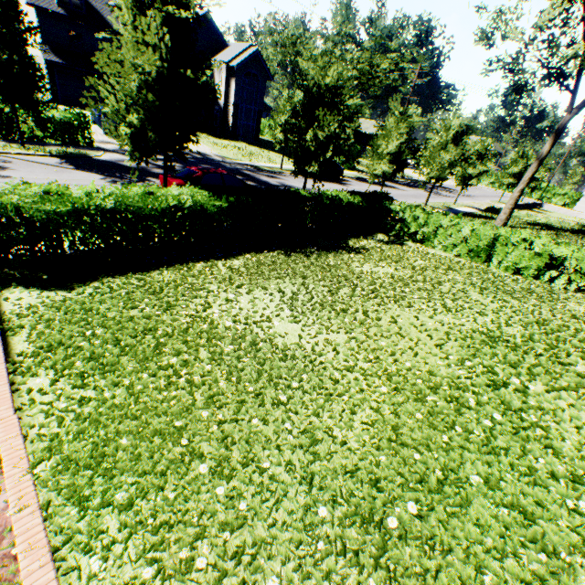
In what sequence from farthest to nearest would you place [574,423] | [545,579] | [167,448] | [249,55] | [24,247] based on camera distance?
[249,55]
[24,247]
[574,423]
[167,448]
[545,579]

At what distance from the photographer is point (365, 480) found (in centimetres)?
309

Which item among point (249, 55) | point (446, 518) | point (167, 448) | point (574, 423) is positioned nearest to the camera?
point (446, 518)

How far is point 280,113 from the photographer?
24906 mm

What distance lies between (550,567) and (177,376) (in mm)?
4311

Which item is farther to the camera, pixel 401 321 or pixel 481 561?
pixel 401 321

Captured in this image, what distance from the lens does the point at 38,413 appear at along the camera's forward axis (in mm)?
3529

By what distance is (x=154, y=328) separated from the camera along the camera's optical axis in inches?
205

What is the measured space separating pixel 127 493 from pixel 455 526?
9.99ft

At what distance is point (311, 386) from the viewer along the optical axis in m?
4.35

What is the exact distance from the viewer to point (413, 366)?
4918 millimetres

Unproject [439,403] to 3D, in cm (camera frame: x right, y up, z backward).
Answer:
(203, -154, -404)

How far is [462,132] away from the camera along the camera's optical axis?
22656mm

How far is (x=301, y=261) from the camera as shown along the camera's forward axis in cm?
941

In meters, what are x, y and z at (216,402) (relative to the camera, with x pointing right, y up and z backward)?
(-1.04, -1.50, -3.97)

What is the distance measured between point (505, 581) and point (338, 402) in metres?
2.26

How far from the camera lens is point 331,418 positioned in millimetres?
3902

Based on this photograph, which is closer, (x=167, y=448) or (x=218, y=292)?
(x=167, y=448)

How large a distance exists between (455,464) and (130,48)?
10259 mm

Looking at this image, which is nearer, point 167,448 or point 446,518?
point 446,518

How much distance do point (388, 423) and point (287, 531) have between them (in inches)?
70.0

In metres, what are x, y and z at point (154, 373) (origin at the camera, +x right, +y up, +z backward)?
(-1.99, -1.17, -4.23)

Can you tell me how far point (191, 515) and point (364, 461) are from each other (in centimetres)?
186
